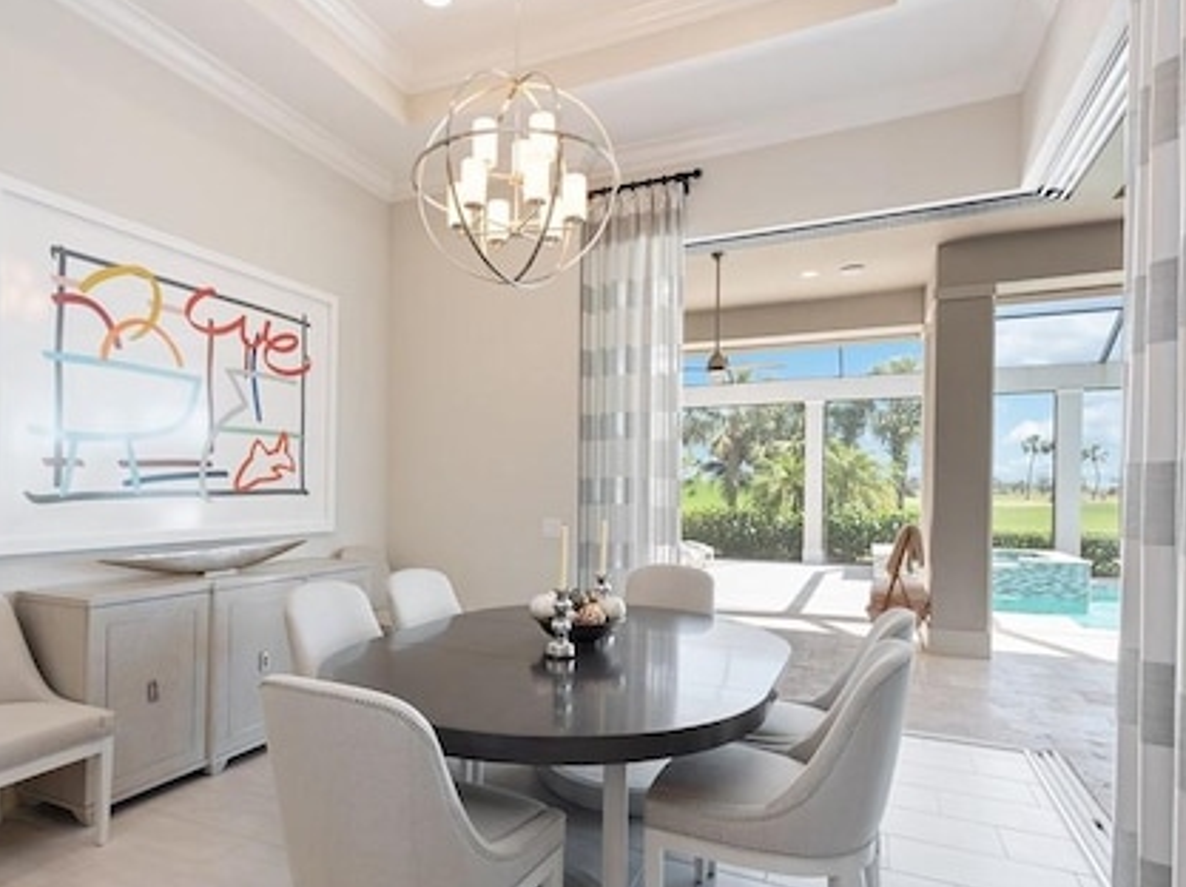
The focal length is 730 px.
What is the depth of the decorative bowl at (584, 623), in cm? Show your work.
Edges: (529, 606), (625, 617)
Actual size: about 29.9 cm
Apparent size = sqrt((625 - 529)^2 + (617 - 606)^2) = 97 px
Depth = focal length * actual size / apparent size = 730 * 29.9 / 97 = 225.0 cm
